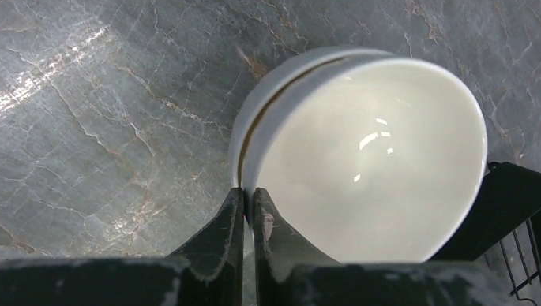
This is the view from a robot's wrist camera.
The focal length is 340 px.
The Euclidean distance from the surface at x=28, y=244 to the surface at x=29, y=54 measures 11.4 cm.
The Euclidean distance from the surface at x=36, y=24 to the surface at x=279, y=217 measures 16.2 cm.
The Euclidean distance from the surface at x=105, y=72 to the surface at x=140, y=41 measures 2.7 cm.
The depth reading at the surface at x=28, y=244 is 20.1 cm.
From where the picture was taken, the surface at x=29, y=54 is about 17.1 cm away.
